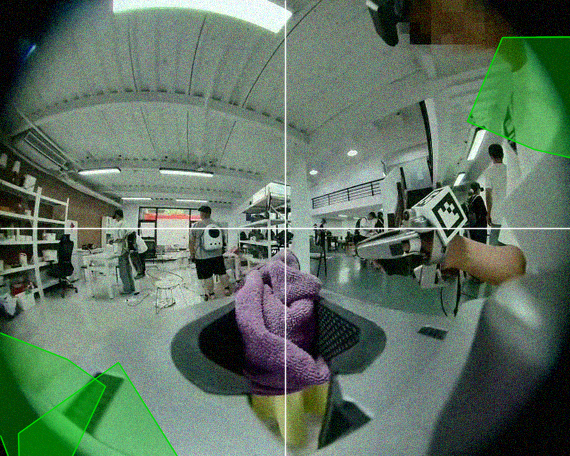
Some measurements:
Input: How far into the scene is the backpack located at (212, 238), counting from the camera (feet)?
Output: 6.2 ft.
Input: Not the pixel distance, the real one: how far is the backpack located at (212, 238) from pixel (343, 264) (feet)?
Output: 10.4 ft.
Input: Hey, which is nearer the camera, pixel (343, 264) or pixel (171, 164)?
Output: Pixel (171, 164).
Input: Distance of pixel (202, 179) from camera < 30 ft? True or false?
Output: True.
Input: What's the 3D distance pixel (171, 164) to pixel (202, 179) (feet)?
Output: 3.8 ft.
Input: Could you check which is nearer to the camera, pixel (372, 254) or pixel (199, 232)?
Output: Pixel (372, 254).
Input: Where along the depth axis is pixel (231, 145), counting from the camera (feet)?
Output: 7.2 ft.
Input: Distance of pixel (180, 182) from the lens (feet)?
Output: 11.1 ft.
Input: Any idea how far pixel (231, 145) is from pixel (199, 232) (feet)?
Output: 5.5 ft.
